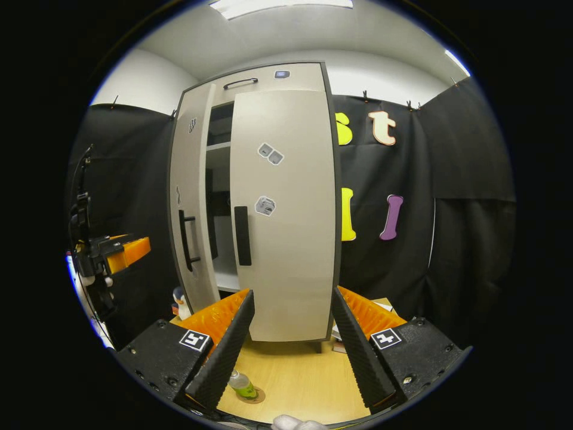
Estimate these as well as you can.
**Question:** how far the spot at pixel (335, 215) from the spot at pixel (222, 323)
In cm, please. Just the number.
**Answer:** 33.9

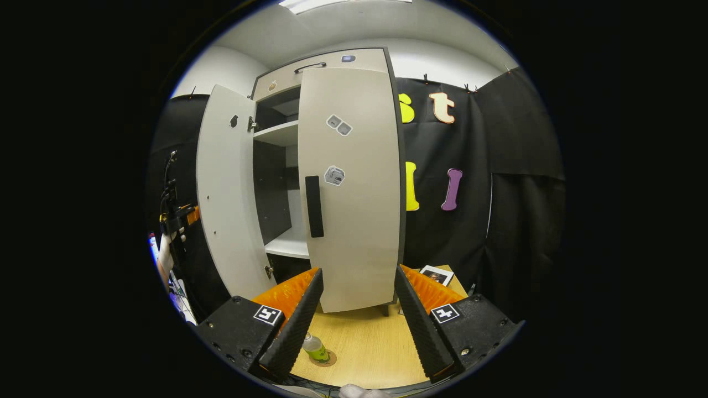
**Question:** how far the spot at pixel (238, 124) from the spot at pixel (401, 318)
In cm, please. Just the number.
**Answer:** 95.1

